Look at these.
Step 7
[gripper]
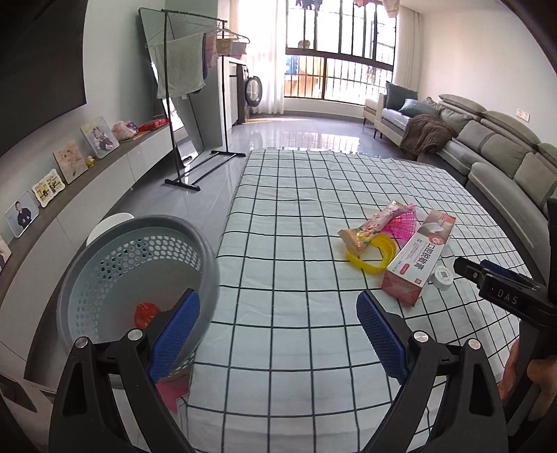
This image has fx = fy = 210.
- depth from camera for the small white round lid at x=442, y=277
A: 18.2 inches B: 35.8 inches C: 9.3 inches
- C
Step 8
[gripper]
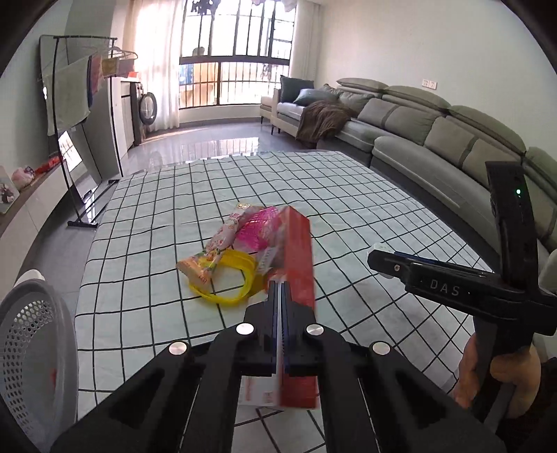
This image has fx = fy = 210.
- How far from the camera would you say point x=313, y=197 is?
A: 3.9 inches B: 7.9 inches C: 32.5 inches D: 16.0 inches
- D
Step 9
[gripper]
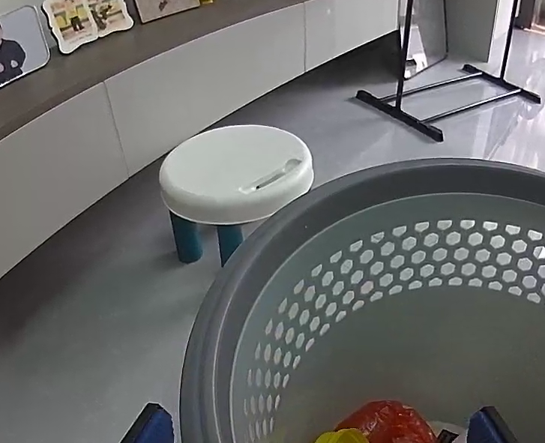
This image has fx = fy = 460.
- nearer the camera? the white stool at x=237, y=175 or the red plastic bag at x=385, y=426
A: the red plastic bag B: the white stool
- A
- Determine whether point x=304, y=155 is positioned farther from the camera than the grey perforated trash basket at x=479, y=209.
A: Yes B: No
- A
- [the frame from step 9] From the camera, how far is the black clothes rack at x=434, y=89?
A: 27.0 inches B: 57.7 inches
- B
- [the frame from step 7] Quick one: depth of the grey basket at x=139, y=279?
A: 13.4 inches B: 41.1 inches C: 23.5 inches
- A
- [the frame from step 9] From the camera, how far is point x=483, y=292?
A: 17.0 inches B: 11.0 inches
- B
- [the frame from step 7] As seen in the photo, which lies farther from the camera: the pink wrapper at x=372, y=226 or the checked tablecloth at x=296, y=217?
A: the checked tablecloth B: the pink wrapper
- A
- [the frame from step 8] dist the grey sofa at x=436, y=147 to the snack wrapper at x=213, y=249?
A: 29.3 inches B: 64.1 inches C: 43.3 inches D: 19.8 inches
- B
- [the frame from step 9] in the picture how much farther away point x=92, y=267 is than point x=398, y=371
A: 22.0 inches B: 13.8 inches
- A
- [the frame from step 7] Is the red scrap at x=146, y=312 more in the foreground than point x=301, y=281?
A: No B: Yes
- A
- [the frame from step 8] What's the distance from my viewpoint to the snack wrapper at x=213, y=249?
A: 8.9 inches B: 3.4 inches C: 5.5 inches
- A
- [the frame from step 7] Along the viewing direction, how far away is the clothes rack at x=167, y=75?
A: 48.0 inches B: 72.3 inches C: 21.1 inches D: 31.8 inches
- D
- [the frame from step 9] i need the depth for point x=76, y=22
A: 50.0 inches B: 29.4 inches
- B
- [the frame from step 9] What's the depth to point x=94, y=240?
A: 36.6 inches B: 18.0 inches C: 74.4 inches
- A
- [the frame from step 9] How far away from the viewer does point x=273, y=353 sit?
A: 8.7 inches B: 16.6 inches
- A
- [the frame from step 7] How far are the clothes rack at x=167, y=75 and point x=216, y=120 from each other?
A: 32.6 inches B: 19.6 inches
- A
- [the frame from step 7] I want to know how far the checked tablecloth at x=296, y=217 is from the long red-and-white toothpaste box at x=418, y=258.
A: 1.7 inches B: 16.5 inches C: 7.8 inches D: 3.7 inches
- C
